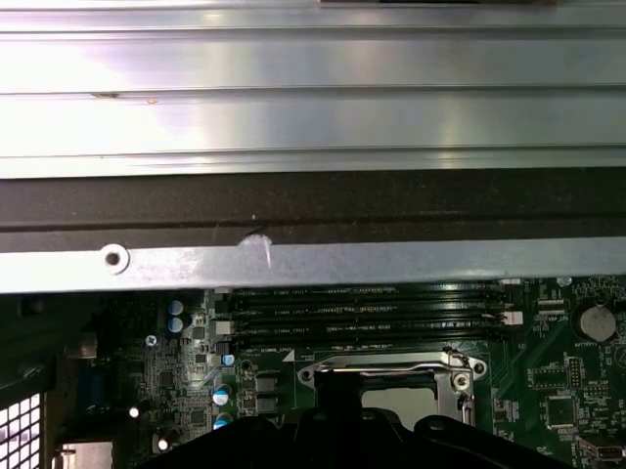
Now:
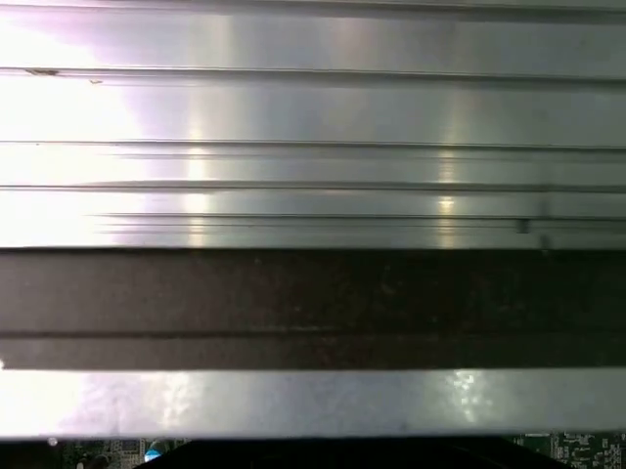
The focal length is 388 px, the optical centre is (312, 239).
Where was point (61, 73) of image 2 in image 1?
[121, 96]
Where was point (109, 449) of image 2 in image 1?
[179, 423]
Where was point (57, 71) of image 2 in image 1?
[118, 94]
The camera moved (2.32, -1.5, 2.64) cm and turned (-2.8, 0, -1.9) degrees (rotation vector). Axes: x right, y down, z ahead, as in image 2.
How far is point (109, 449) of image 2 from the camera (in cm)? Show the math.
Match in image 1: (179, 423)
Lens distortion: small
Corrected for the turn = (179, 423) rotated by (2.8, 0, 1.9) degrees = (176, 396)
Parallax in x = 176 - 109 = 67 px
Pixels from centre = 176 - 312 = -136 px
Depth = (focal length · move right - pixels from centre · move ahead) / parallax = (388 · 2.32 - (-136) · 2.64) / 67 = (900.16 - (-359.04)) / 67 = 1259.2 / 67 = 18.8 cm
